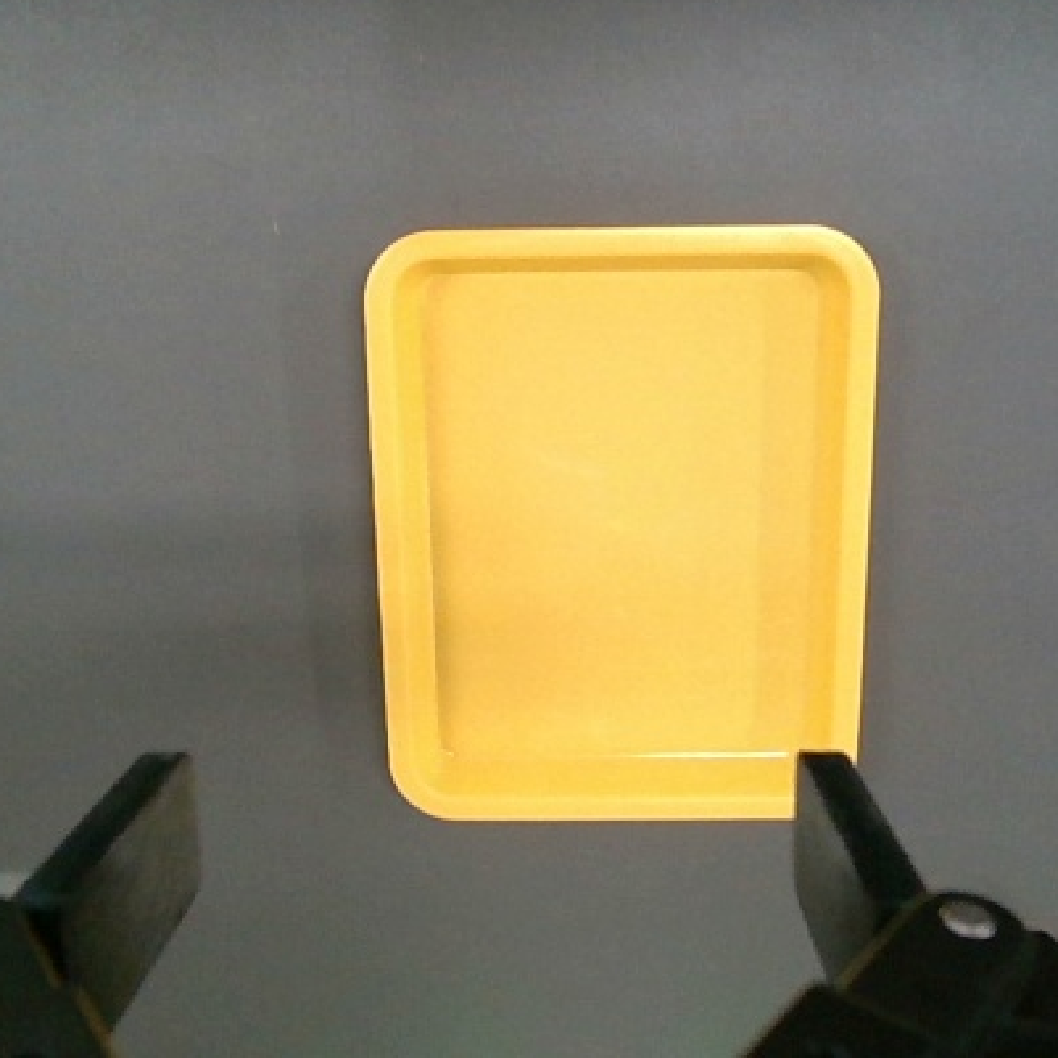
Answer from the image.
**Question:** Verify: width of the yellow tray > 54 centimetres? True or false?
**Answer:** false

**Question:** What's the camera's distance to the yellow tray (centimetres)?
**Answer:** 56.7 centimetres

